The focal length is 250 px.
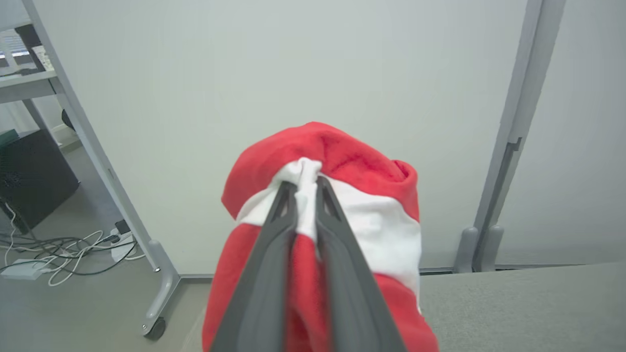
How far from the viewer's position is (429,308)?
1.264 ft

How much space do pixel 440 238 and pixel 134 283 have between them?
1133mm

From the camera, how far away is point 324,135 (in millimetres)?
111

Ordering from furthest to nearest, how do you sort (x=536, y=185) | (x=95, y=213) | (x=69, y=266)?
(x=95, y=213) > (x=69, y=266) > (x=536, y=185)

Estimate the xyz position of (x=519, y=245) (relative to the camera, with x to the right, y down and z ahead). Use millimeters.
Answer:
(604, 206, 708)

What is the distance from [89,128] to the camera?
23.71 inches

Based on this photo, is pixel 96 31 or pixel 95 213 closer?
pixel 96 31

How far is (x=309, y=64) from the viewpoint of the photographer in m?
0.490

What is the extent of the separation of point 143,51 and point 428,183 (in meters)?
0.715

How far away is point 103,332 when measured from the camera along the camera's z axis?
31.83 inches

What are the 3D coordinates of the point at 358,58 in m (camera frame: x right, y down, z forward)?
(0.090, -0.234, 0.478)

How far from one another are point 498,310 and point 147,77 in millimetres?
787

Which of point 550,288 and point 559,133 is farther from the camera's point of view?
point 559,133

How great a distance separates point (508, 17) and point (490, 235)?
0.549 meters

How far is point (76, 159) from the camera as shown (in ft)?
7.249

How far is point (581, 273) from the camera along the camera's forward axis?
0.407m

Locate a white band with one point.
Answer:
(373,224)

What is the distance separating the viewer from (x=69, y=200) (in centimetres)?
160.9
